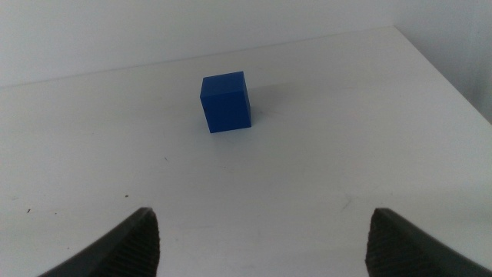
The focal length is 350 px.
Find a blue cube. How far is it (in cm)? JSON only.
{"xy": [226, 101], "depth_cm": 39.8}
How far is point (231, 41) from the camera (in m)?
0.627
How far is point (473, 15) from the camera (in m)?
0.582
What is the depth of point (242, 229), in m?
0.295
